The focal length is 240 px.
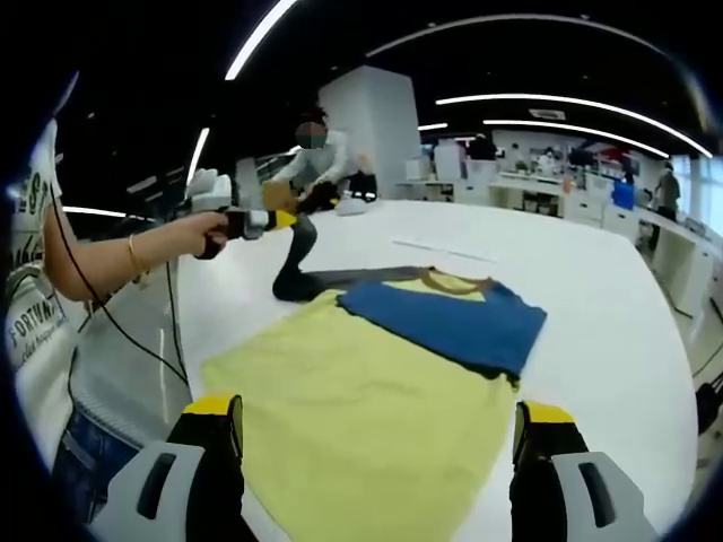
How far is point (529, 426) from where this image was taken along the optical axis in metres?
0.070

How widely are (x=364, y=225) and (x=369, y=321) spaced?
0.621 metres

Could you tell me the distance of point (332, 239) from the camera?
76.6 centimetres

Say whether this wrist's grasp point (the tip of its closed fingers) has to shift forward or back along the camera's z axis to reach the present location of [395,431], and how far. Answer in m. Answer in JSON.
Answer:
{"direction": "forward", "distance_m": 0.064}

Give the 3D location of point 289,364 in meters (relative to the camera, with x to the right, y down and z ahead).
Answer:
(-0.108, 0.094, 0.286)

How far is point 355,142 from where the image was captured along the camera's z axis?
292.2cm

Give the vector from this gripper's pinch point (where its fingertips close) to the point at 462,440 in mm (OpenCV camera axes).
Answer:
(67, 76, 43)

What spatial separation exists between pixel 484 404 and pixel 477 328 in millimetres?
116

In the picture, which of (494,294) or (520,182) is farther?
(520,182)

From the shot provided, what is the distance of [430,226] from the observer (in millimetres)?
766

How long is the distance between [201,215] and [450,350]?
386 mm

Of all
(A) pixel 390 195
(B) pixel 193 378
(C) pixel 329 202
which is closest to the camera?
(B) pixel 193 378

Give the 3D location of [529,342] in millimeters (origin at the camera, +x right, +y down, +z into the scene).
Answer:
(193, 64, 249)

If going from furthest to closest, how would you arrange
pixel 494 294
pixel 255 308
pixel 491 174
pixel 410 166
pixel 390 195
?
1. pixel 390 195
2. pixel 410 166
3. pixel 491 174
4. pixel 255 308
5. pixel 494 294

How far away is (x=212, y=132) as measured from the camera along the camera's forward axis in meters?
3.196

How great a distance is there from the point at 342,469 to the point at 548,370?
0.239 meters

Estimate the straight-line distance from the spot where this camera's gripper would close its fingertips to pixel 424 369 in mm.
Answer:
138

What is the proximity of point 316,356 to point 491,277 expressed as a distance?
1.112ft

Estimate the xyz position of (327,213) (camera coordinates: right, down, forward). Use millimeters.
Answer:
(-257, -428, 1269)

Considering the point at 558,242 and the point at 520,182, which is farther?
the point at 520,182

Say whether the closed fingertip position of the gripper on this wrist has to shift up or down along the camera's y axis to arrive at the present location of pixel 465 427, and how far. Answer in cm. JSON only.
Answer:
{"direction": "down", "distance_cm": 6.9}

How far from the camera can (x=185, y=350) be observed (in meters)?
0.327

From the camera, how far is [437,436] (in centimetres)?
18.0

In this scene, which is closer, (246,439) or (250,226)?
(246,439)

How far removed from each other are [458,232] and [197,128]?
5.011 m

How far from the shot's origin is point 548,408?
7.8 centimetres

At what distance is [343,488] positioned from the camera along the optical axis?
0.145 m
